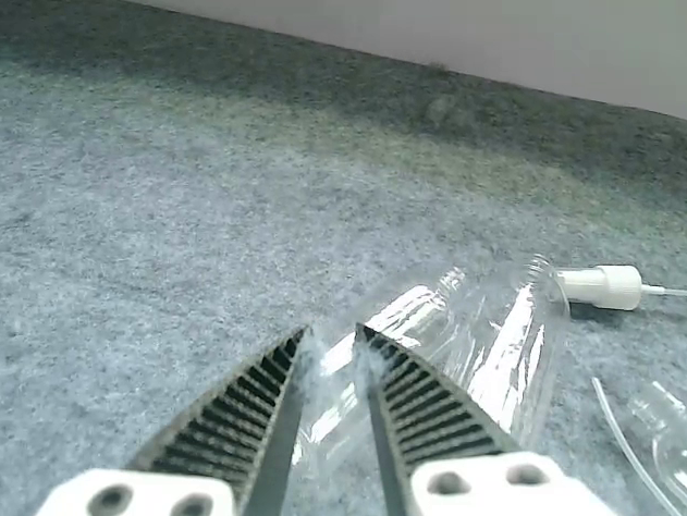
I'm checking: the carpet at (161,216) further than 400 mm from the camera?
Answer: nope
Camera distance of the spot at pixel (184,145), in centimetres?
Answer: 32.7 cm
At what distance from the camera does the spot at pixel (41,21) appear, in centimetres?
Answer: 43.2 cm
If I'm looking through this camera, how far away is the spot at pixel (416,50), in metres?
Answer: 0.437 m
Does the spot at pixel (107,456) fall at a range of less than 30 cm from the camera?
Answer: yep
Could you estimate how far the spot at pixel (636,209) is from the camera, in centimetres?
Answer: 32.3 cm
